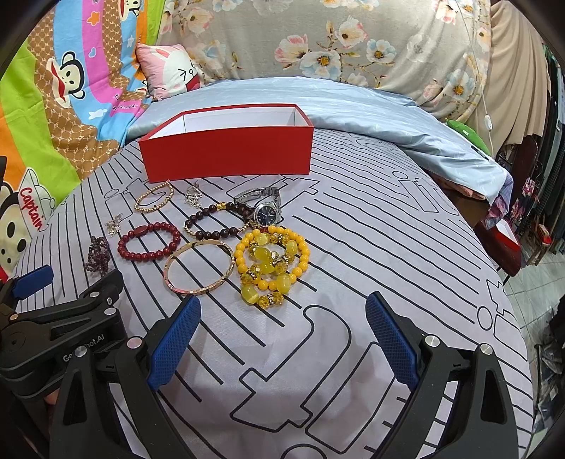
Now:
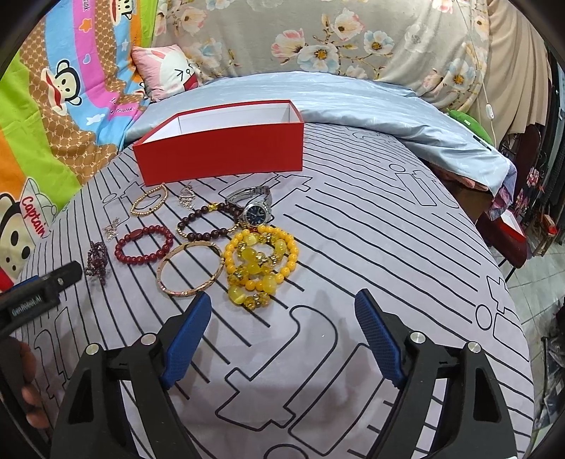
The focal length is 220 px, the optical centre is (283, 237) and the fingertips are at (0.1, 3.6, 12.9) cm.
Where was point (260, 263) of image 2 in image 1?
[275, 262]
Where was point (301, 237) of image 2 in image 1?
[311, 239]
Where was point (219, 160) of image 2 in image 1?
[226, 160]
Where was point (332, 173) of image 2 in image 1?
[338, 178]
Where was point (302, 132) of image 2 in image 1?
[310, 136]
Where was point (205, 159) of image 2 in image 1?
[212, 159]
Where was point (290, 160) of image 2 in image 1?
[297, 163]
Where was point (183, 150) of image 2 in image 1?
[189, 148]
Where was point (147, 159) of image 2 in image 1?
[152, 155]
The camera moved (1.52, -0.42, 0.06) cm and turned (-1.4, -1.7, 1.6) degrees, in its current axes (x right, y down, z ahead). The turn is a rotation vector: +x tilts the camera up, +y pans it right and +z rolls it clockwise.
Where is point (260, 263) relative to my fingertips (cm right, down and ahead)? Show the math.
In image 1: (275, 262)
Lens distortion: small
With the camera's turn undone = (275, 262) rotated by (1.4, 1.7, -1.6) degrees = (282, 257)
Disparity in x = 282 − 260 = 22 px
Pixels from centre = 282 − 283 = -1 px
Depth = (focal length × move right − pixels from centre × move ahead) ÷ disparity = (220 × 1.52 − (-1) × 0.06) ÷ 22 = (334.4 − (-0.06)) ÷ 22 = 334.46 ÷ 22 = 15.2 cm
Right of the camera = (x − centre x) × depth ÷ focal length = (260 − 283) × 15.2 ÷ 220 = -1.6 cm
Down from the camera = (y − centre y) × depth ÷ focal length = (263 − 237) × 15.2 ÷ 220 = 1.8 cm
Offset = (right, down, depth) − fingertips = (-1.6, 1.8, 15.2) − (0.1, 3.6, 12.9) = (-1.7, -1.8, 2.3) cm
Is that point where the fingertips would close? no
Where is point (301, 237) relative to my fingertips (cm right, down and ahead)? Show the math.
In image 1: (311, 239)
Lens distortion: small
With the camera's turn undone = (311, 239) rotated by (1.4, 1.7, -1.6) degrees = (318, 233)
Disparity in x = 318 − 301 = 17 px
Pixels from centre = 318 − 283 = 35 px
Depth = (focal length × move right − pixels from centre × move ahead) ÷ disparity = (220 × 1.52 − 35 × 0.06) ÷ 17 = (334.4 − 2.1) ÷ 17 = 332.3 ÷ 17 = 19.5 cm
Right of the camera = (x − centre x) × depth ÷ focal length = (301 − 283) × 19.5 ÷ 220 = 1.6 cm
Down from the camera = (y − centre y) × depth ÷ focal length = (237 − 237) × 19.5 ÷ 220 = 0.0 cm
Offset = (right, down, depth) − fingertips = (1.6, 0.0, 19.5) − (0.1, 3.6, 12.9) = (1.5, -3.6, 6.6) cm
Is that point where the fingertips would close? no
